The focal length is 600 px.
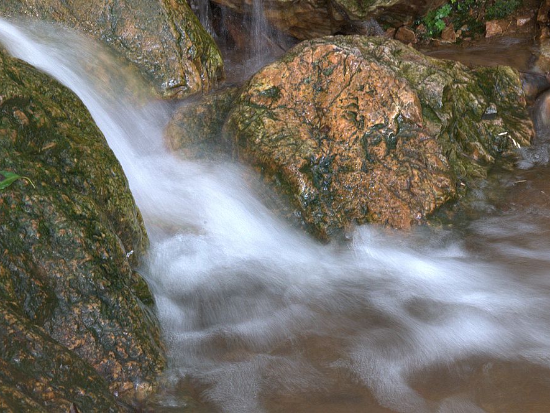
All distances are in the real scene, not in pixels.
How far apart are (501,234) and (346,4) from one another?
12.5 feet

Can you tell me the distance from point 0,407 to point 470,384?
7.76ft

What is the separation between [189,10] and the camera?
621cm

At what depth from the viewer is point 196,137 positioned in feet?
18.2

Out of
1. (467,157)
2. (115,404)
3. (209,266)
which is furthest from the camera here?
(467,157)

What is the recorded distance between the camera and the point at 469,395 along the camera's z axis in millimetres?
3188

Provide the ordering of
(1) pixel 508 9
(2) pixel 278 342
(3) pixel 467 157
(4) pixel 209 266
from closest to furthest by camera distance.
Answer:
(2) pixel 278 342 < (4) pixel 209 266 < (3) pixel 467 157 < (1) pixel 508 9

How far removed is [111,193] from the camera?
12.0 feet

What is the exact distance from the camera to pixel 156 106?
5869 mm

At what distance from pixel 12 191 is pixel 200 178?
2300 millimetres

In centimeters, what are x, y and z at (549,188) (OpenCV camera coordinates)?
(244, -16, 536)

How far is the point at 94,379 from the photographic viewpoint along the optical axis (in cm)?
288

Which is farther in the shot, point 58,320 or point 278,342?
point 278,342

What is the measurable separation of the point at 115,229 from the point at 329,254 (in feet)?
5.65

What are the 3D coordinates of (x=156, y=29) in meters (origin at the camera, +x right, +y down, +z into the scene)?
(-1.19, -1.77, 5.94)

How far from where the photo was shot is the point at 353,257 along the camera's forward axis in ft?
15.1

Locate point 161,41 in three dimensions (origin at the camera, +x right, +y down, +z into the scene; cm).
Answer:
(-113, -164, 594)

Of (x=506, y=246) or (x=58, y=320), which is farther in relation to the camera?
(x=506, y=246)

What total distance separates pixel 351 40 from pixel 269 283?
2.47 metres

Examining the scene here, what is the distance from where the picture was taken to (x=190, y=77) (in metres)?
6.02

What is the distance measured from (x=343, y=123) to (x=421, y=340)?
6.42 feet

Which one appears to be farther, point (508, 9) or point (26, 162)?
point (508, 9)

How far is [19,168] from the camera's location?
3181 millimetres
